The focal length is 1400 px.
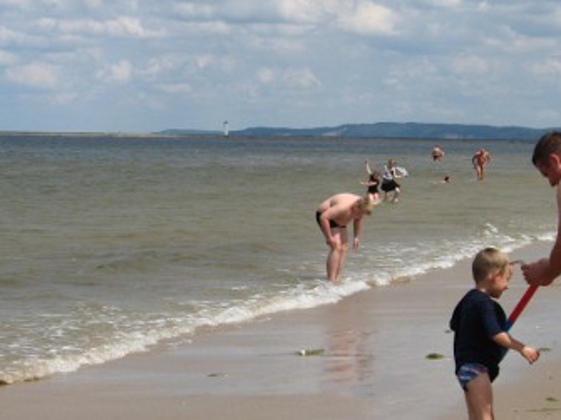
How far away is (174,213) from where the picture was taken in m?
33.1

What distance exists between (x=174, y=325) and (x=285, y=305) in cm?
205

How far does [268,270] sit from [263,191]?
26750 millimetres

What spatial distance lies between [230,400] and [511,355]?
2.76 metres

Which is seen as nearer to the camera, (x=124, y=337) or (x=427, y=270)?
(x=124, y=337)

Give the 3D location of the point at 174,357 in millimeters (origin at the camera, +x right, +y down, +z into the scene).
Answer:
(-882, 1232, 11701)

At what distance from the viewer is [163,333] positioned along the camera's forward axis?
1312 centimetres

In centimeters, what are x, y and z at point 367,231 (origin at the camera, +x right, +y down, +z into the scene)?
(164, 41, 2649)

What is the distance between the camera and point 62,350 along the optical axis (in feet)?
39.4

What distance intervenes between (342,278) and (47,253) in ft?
20.1

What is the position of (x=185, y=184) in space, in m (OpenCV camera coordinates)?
(-3.54, -0.93, 51.90)

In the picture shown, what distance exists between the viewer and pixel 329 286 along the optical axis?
17112mm

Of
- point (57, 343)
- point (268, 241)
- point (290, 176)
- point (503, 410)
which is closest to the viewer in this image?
point (503, 410)

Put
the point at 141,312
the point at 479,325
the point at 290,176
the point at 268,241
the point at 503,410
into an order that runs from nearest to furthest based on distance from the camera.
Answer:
the point at 479,325
the point at 503,410
the point at 141,312
the point at 268,241
the point at 290,176

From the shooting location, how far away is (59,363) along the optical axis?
36.8 ft

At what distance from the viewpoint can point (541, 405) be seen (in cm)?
905

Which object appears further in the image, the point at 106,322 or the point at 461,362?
the point at 106,322

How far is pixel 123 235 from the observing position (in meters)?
26.0

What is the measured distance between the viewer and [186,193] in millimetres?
44607

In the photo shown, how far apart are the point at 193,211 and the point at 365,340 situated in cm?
2154

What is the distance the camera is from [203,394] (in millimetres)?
9791

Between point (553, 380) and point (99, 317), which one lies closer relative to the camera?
point (553, 380)

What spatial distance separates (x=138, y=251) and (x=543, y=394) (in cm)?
1326
